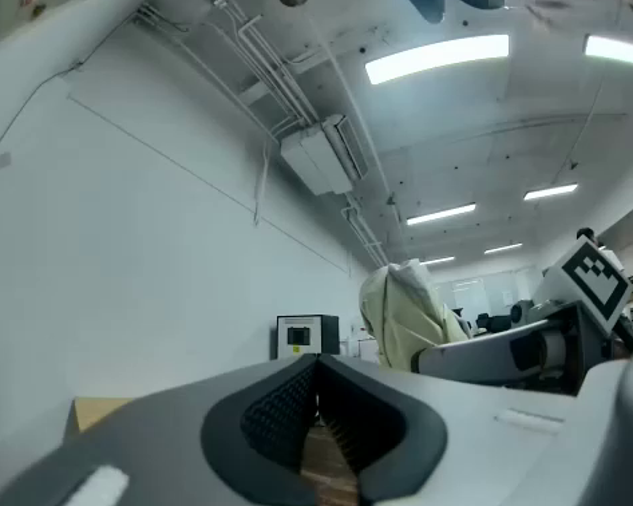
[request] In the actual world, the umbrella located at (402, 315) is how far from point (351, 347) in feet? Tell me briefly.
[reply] ~6.1 feet
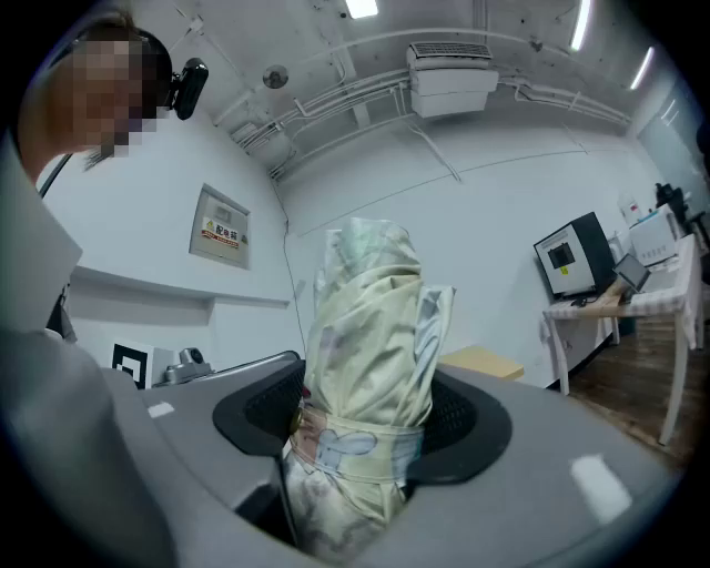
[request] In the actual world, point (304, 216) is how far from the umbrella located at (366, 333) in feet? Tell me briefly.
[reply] ~6.0 feet
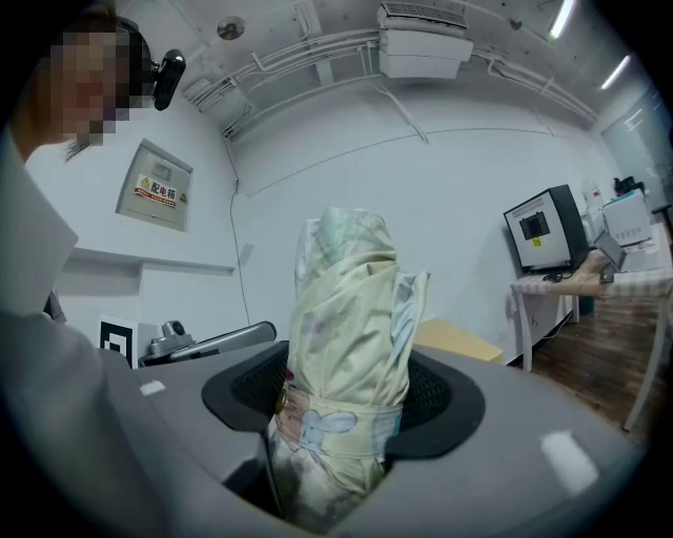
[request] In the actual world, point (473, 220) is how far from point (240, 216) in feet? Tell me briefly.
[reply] ~6.1 feet
